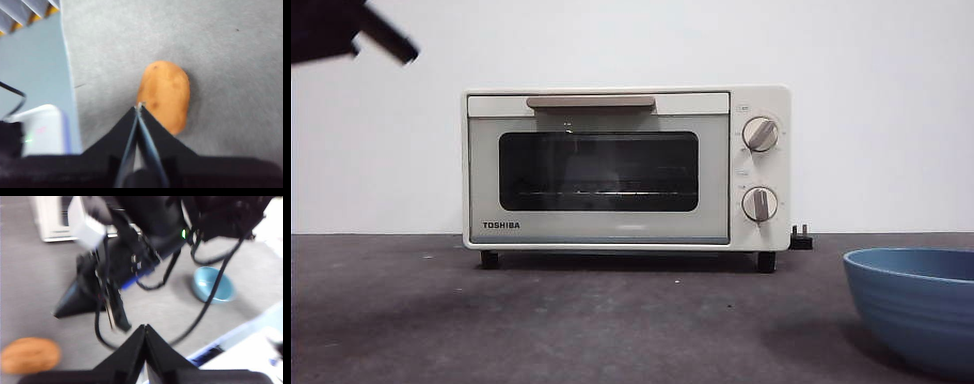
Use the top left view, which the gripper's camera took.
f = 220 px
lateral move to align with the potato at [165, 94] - right by 3cm
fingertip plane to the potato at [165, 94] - 10cm
